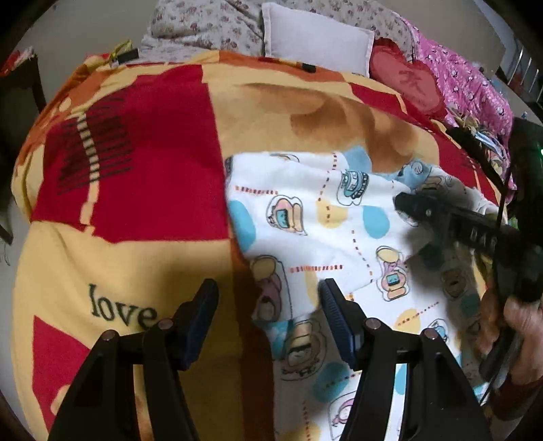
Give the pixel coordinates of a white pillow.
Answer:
[315,40]

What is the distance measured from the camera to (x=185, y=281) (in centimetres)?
11.9

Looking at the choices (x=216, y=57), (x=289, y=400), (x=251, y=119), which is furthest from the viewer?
(x=216, y=57)

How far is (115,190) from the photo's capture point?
13.9cm

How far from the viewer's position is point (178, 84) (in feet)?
0.44

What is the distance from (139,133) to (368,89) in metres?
0.38

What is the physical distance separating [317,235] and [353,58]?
27.21 inches

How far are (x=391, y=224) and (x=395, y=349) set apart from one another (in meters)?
0.12

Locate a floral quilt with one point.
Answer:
(203, 24)

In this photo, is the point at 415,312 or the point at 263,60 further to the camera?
the point at 263,60

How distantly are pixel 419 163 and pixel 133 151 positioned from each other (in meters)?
0.28

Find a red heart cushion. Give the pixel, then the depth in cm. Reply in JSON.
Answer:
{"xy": [407, 81], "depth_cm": 50.2}

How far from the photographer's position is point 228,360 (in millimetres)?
101

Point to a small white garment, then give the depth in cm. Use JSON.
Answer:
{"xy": [325, 217], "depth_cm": 14.0}

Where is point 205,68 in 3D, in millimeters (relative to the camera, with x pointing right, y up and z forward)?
(-89, 223, 217)

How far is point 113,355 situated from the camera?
0.166ft

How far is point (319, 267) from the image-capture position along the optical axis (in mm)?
117

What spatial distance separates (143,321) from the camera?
0.330 feet

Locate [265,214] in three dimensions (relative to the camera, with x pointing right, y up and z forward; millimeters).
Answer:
(-3, 8, 129)

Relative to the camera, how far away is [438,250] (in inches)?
6.30

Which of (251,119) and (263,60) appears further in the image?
(263,60)
